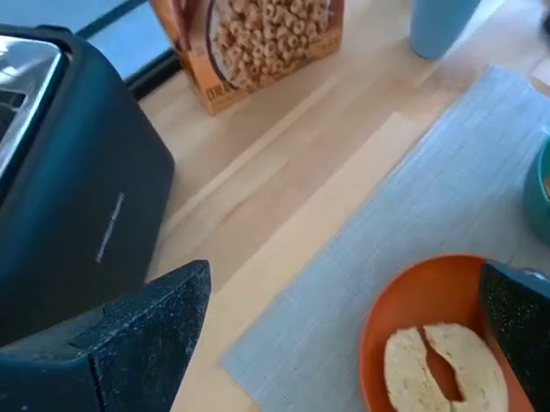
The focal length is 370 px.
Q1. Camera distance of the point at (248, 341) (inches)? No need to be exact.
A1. 14 in

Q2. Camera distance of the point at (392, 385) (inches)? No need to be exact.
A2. 12 in

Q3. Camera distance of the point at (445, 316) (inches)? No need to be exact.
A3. 13 in

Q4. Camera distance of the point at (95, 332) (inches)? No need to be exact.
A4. 3 in

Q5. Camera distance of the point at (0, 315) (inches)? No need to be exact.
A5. 8 in

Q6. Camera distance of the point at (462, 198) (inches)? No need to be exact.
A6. 16 in

